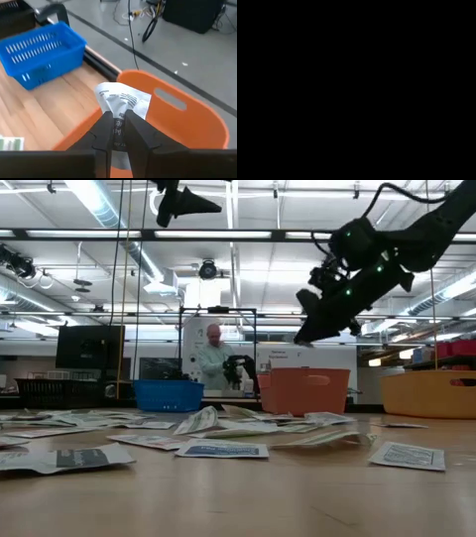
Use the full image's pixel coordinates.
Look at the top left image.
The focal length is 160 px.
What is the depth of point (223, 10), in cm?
202.4
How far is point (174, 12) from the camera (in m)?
2.056
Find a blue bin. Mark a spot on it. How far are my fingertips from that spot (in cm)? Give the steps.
Where the fingertips would meet: pixel (119, 117), depth ~ 10.9 cm
Blue bin: pixel (40, 52), depth ~ 37.0 cm
Forward = object depth - fingertip depth = 37.0 - 10.9 = 26.1 cm
Right of the fingertips ~ -15.8 cm
Down from the fingertips ~ -10.6 cm
Distance = sqrt(forward**2 + right**2 + down**2) = sqrt(26.1**2 + (-15.8)**2 + (-10.6)**2) = 32.3 cm
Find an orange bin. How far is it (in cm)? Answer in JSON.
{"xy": [184, 116], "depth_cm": 21.1}
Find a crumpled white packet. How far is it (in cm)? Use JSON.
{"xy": [123, 101], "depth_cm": 10.9}
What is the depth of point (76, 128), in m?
0.201
